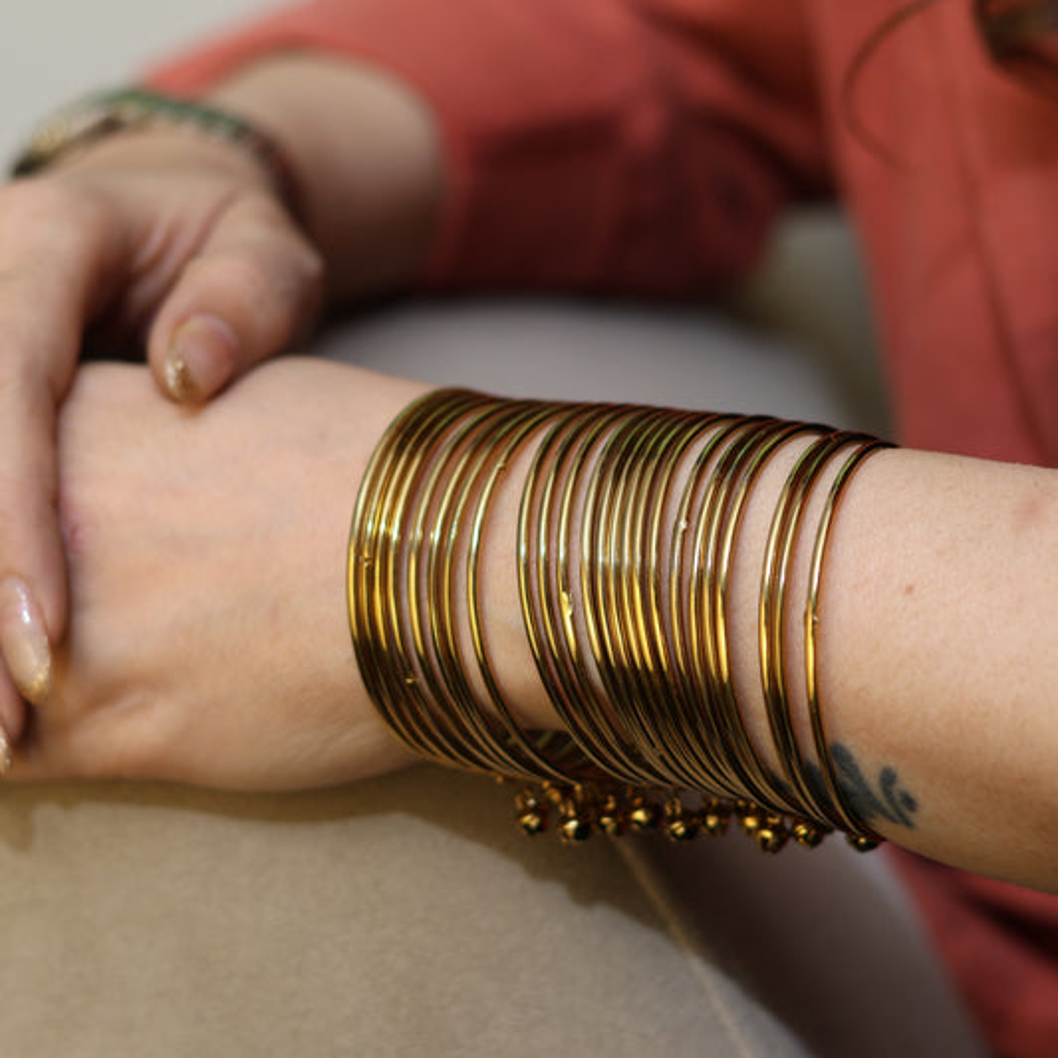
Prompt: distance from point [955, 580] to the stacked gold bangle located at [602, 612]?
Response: around 5.5 centimeters

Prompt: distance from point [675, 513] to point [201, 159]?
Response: around 16.6 centimeters

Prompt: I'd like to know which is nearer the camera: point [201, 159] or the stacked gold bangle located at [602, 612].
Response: the stacked gold bangle located at [602, 612]

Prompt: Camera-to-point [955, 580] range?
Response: around 28.5 centimeters

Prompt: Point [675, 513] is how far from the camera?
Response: around 30.1 centimeters

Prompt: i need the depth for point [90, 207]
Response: around 36.0 centimeters

